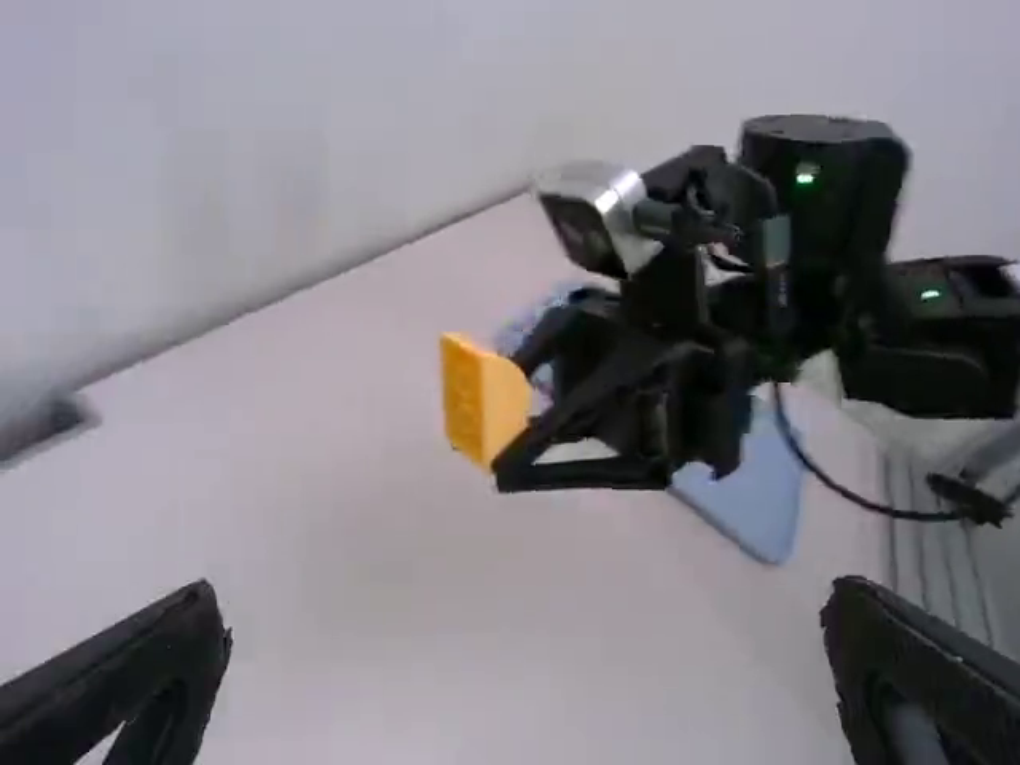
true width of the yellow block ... 33 millimeters
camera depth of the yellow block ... 225 millimeters
